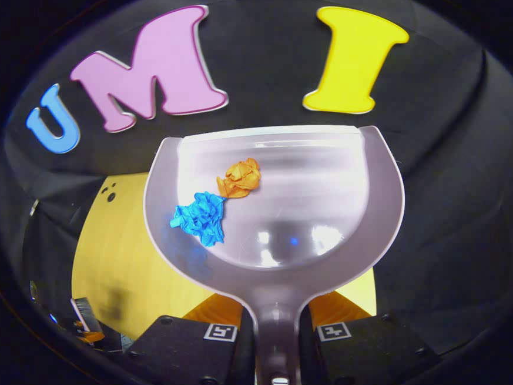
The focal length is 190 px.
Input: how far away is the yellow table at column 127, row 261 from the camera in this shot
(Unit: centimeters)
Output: 43.4 centimetres
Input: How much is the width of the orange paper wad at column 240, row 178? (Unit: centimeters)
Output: 3.8 centimetres
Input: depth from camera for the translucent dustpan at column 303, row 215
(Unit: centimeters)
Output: 14.2 centimetres
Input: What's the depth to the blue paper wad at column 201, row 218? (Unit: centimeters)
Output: 14.3 centimetres
